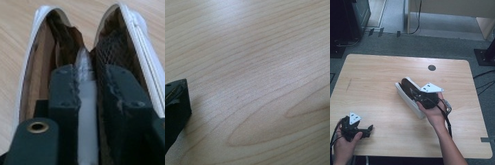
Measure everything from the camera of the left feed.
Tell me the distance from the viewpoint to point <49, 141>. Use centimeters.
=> 6.4 cm
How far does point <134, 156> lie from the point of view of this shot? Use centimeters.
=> 7.9 cm
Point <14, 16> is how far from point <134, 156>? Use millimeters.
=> 308 mm
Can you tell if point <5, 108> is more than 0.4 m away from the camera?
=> nope
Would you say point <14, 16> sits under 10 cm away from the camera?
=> nope
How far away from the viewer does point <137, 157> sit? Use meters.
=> 0.079 m
